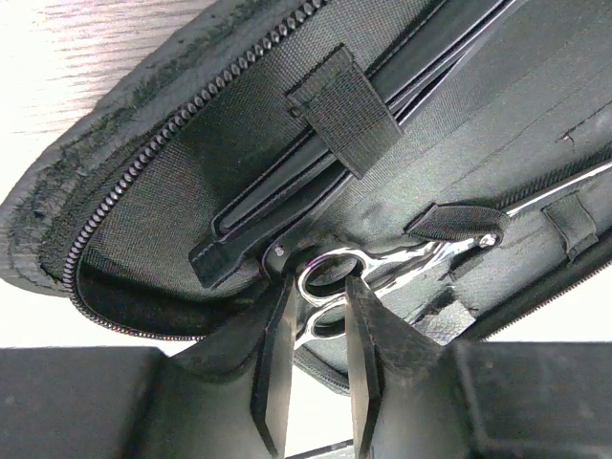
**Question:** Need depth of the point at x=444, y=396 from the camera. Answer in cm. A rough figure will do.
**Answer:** 4 centimetres.

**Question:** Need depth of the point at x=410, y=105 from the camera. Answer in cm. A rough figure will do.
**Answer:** 12 centimetres.

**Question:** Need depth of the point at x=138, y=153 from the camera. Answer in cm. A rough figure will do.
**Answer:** 10 centimetres.

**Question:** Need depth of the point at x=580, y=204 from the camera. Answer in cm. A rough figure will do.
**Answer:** 16 centimetres.

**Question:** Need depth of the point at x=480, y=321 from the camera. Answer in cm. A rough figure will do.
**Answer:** 21 centimetres.

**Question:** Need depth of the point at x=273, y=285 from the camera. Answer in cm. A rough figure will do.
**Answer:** 13 centimetres.

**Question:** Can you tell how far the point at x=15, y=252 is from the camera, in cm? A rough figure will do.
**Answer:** 13 centimetres.

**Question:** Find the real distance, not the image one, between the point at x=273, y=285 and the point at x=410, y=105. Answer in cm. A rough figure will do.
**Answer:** 7 centimetres.

